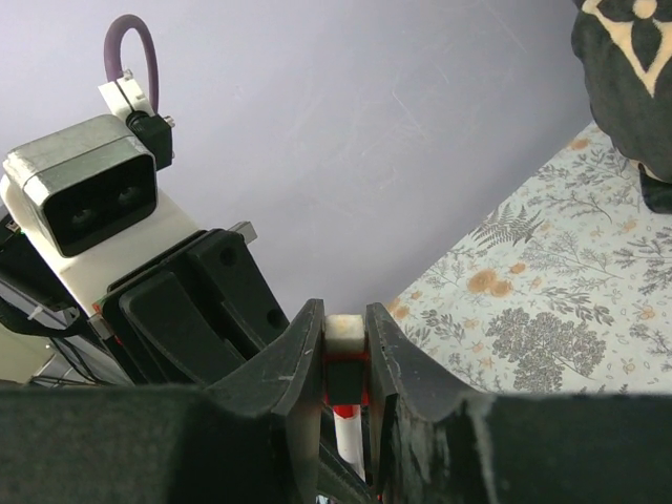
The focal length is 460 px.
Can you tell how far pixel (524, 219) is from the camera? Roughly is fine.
~0.70m
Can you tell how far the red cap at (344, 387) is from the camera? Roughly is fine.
~0.13m
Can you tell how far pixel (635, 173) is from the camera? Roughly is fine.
~0.61m
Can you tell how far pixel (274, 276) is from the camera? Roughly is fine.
~0.76m
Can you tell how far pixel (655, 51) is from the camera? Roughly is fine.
~0.41m
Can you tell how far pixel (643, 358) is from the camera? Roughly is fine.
~0.43m
